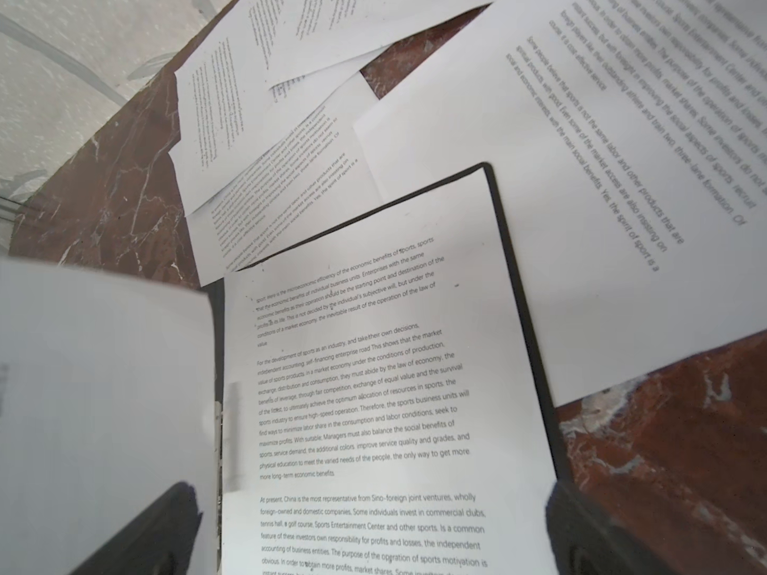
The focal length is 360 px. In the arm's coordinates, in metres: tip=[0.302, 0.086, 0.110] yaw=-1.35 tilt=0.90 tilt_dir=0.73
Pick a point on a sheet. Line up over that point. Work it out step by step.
Sheet: pixel (309, 187)
Where the gripper would land: (470, 456)
Error right in the picture ~ -0.107 m
Error up in the picture ~ 0.175 m
Picture right, in the arm's axes = (cos(yaw), sin(yaw)) = (cos(-1.35), sin(-1.35)) = (0.219, -0.976)
Picture up, in the arm's axes = (-sin(yaw), cos(yaw)) = (0.976, 0.219)
Move = error right * picture right + error up * picture up = -0.107 * (0.219, -0.976) + 0.175 * (0.976, 0.219) = (0.147, 0.143) m
New position = tip + move = (0.302, 0.086) + (0.147, 0.143) = (0.449, 0.229) m
Length of the move = sqrt(0.147**2 + 0.143**2) = 0.205 m
Lined up before the move (within 0.02 m)? 0.205 >= 0.02, so no
